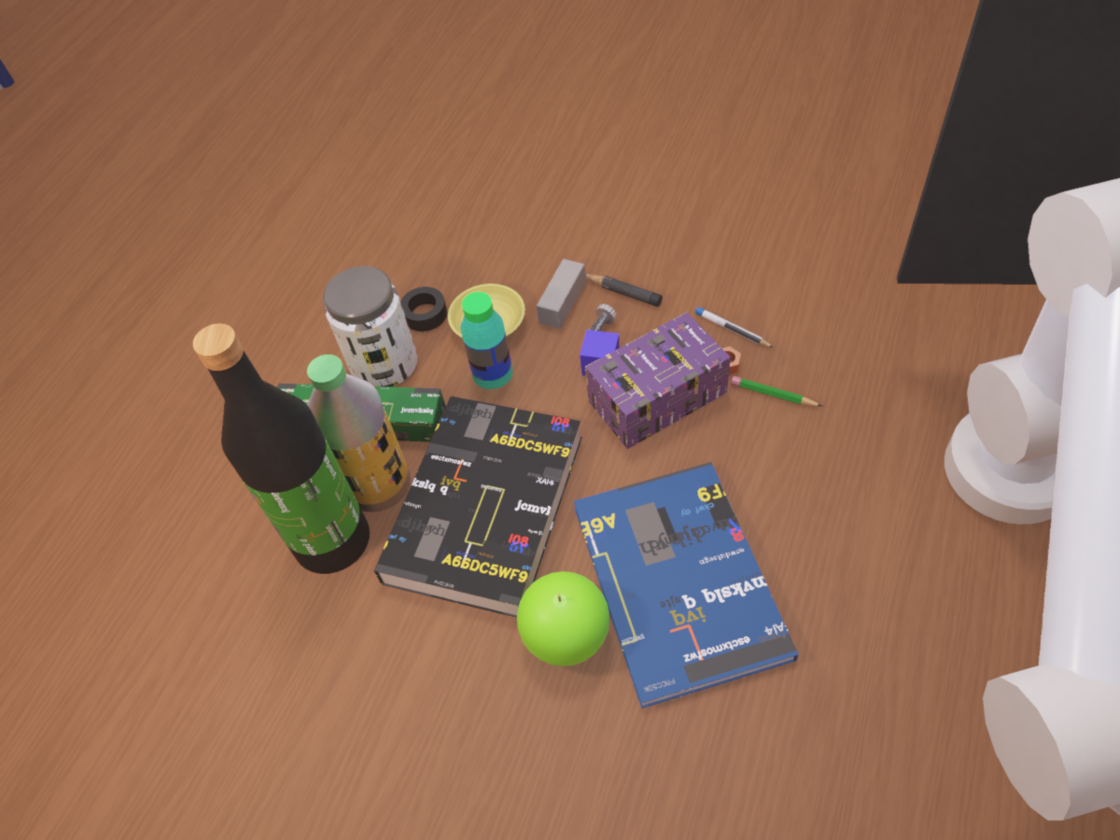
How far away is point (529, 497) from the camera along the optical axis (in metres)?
0.89

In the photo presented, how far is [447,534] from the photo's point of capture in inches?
34.44

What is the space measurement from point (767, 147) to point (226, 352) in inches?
30.95

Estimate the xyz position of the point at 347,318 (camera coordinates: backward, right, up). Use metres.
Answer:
(-0.924, -0.209, 0.100)

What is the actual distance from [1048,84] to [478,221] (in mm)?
649

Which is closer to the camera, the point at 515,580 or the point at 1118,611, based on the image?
the point at 1118,611

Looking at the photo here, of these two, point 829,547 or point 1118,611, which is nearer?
point 1118,611

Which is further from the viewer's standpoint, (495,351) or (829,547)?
(495,351)

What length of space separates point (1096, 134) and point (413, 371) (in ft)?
2.21

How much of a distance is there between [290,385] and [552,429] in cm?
28.3

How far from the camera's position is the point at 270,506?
2.603ft

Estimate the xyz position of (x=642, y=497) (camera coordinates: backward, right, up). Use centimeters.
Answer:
(-89.7, 7.9, -7.4)

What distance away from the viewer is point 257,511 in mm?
942

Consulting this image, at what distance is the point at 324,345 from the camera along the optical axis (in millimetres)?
1062

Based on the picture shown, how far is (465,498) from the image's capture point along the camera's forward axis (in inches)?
35.25

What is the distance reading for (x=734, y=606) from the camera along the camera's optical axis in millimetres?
827

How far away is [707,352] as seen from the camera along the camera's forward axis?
935 mm

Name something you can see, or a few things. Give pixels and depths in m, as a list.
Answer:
- book (681,585): 0.842 m
- bottle (284,459): 0.744 m
